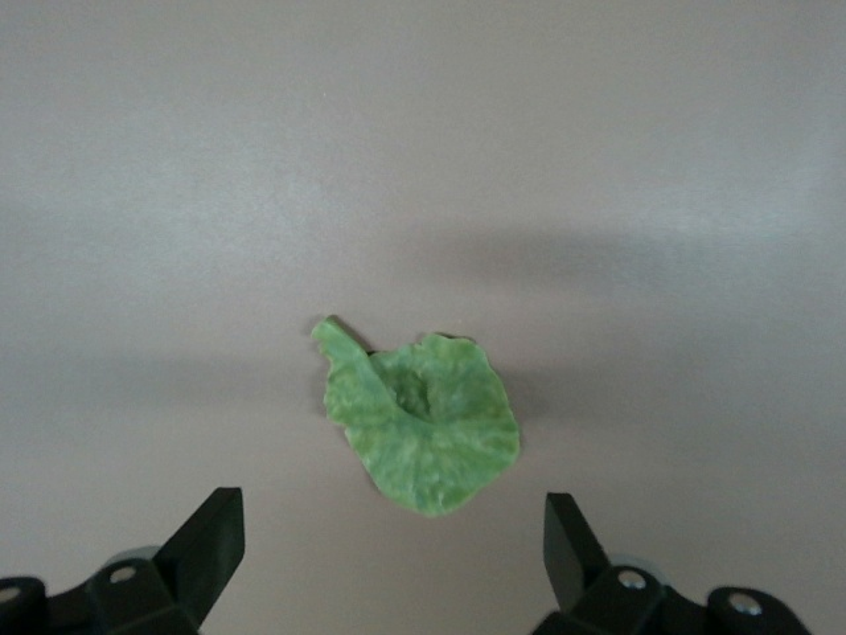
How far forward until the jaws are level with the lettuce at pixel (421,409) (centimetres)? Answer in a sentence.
Looking down the gripper's axis, the fingertips are behind the lettuce at pixel (421,409) by 16.1 cm.
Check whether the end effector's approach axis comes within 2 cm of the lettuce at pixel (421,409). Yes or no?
Yes
